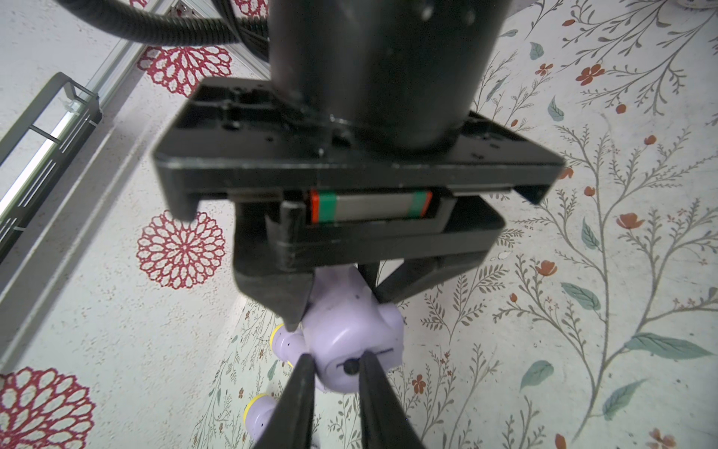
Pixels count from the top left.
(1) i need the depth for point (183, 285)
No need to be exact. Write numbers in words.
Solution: Fifty-five centimetres.
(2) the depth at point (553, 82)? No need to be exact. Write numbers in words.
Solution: Twenty-five centimetres.
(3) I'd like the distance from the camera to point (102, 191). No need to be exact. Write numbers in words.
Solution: Forty-seven centimetres.
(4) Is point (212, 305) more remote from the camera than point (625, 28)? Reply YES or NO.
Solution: YES.
